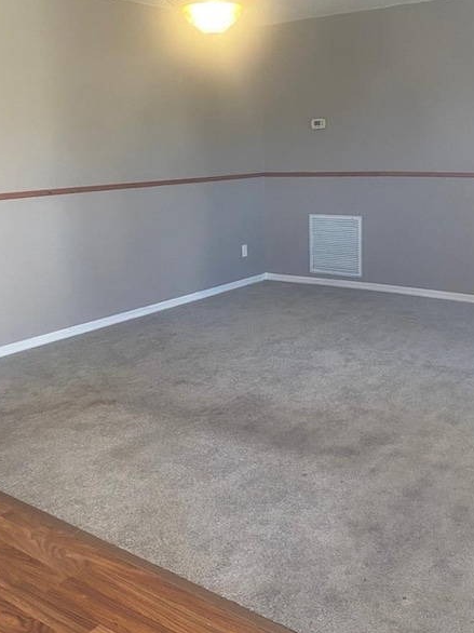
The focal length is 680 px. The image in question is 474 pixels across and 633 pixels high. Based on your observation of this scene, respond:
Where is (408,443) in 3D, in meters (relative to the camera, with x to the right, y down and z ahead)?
(0.73, 0.54, 2.90)

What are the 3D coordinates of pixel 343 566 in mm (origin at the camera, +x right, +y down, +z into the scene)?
(330, 766, 2120)

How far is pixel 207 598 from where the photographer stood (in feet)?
6.54

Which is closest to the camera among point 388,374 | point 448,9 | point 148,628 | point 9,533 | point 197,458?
point 148,628

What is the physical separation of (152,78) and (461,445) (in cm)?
348

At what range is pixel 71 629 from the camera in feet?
6.20

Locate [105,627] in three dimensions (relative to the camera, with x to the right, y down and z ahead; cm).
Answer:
(-35, 83, 189)

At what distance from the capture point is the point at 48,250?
4503mm

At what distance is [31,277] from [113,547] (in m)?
2.55

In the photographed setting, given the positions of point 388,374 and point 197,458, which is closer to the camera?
point 197,458

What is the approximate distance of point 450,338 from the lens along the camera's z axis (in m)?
4.29

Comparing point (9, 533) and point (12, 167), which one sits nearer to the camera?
point (9, 533)

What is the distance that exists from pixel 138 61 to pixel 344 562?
3.88m

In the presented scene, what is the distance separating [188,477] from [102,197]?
265cm

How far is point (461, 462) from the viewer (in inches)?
107

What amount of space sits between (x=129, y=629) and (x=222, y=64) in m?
4.70

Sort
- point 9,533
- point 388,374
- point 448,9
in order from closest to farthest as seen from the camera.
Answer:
1. point 9,533
2. point 388,374
3. point 448,9

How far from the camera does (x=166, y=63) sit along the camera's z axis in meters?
5.05

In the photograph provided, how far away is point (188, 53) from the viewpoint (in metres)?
5.22

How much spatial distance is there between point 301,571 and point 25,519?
39.1 inches

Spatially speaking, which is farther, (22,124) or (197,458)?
(22,124)

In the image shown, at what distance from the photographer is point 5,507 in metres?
2.53

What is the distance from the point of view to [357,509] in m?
2.42
